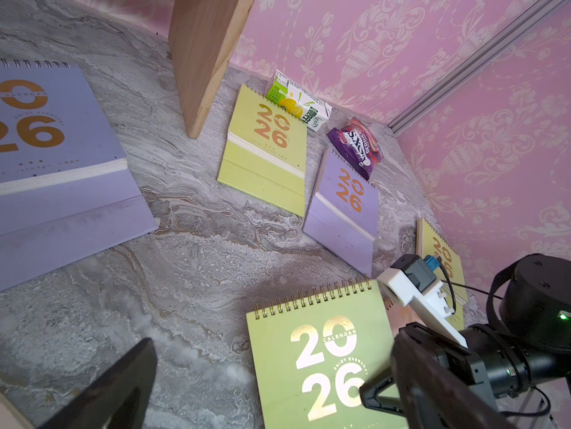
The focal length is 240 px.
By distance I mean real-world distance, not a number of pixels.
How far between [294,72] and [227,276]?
1.571 ft

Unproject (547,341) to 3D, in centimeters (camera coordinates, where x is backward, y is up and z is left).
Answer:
(-22.2, -10.5, -22.9)

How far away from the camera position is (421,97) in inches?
30.41

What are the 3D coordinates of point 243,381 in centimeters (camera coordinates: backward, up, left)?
(-24.9, -16.2, 4.4)

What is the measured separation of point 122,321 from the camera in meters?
0.212

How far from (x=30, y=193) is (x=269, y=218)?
0.259m

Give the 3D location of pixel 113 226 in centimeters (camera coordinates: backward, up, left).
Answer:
(-23.5, -1.1, 17.5)

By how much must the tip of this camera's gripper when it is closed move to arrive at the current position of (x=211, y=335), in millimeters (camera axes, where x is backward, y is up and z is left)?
(-153, -69, 73)

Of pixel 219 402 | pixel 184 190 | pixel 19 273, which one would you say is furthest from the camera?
pixel 184 190

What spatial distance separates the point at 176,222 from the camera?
278mm

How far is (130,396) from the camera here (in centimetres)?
7.8

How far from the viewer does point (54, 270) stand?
200mm

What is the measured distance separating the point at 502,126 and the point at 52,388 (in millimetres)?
948

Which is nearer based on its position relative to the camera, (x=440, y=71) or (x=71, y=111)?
(x=71, y=111)

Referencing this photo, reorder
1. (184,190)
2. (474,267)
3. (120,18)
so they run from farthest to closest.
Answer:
(474,267), (120,18), (184,190)

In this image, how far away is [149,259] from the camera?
0.807 ft

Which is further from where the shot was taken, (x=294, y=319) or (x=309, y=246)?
(x=309, y=246)

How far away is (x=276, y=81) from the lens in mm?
447

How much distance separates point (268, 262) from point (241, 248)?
0.042 meters

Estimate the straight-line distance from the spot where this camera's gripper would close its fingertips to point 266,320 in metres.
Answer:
0.169

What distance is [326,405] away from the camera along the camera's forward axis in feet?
0.823

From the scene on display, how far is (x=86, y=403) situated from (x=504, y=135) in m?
0.890

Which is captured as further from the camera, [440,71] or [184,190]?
[440,71]

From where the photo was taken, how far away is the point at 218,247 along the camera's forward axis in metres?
0.294

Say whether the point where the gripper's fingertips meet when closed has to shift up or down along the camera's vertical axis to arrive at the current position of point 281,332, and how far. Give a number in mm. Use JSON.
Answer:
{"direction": "down", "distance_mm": 67}

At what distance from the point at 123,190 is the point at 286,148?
264 millimetres

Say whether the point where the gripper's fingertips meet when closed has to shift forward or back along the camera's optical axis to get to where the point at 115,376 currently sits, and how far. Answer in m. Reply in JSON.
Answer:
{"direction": "back", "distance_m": 0.025}
